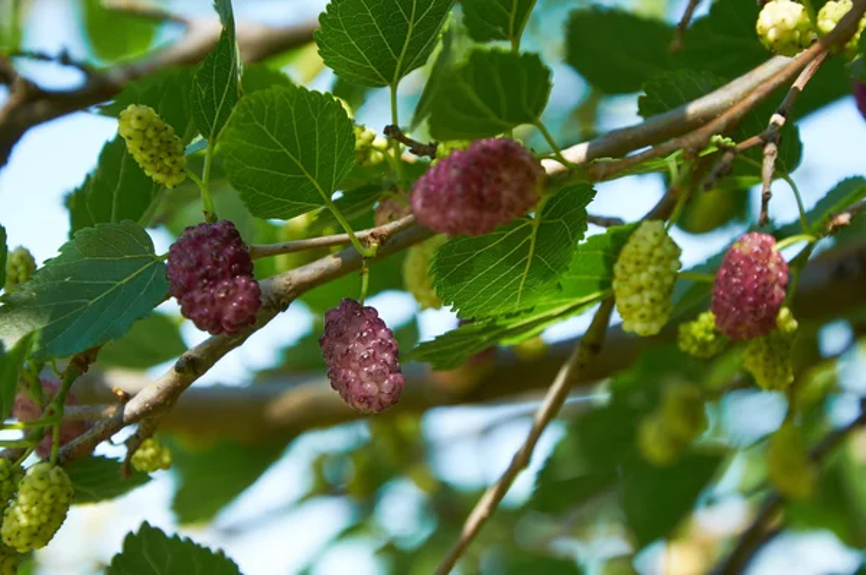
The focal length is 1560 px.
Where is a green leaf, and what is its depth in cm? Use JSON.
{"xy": [492, 334], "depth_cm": 31.7}
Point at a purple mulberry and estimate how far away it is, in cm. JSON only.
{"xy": [478, 188], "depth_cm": 24.5}
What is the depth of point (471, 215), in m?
0.244
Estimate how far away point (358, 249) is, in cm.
27.4
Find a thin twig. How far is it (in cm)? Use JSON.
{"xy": [328, 240], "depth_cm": 27.5}
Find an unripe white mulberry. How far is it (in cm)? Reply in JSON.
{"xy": [645, 279], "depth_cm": 28.4}
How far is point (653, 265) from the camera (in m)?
0.284
